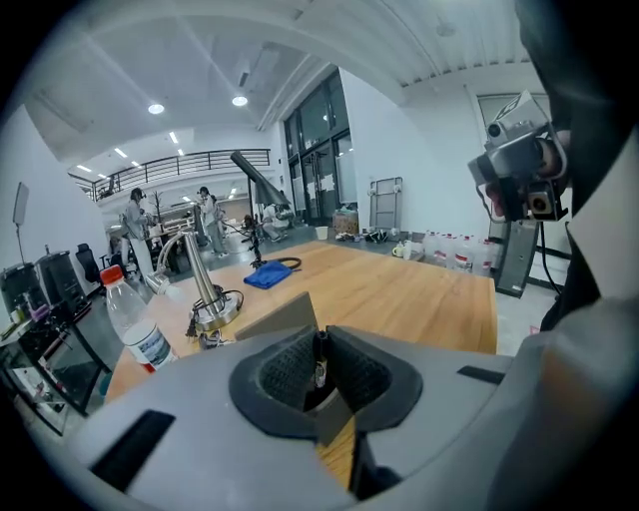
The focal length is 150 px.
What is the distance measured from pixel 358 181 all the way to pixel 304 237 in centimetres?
184.8

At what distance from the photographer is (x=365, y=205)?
2.956 meters

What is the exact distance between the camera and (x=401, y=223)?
2.439 metres

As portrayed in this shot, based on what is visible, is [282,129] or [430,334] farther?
[282,129]

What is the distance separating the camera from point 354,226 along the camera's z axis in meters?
3.373

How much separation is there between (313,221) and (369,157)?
2.926 meters

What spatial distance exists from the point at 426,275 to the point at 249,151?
704.4 cm

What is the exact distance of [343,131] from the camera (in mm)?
3117

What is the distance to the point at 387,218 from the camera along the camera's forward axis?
2.609 m

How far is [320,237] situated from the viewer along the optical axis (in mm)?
3384

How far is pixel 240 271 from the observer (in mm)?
663

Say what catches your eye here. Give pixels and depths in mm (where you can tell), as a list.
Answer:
- thin dark marker (320, 366)
- grey wedge (282, 317): 133 mm

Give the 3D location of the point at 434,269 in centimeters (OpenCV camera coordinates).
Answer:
(42.2, 5.8, 47.0)

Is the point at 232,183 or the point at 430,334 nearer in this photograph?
the point at 430,334

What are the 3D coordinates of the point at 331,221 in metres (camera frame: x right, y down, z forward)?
(0.373, -0.973, 4.353)

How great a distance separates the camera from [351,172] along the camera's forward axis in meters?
3.421

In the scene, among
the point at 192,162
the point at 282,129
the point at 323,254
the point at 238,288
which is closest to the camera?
the point at 238,288

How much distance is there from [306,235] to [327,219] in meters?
0.986
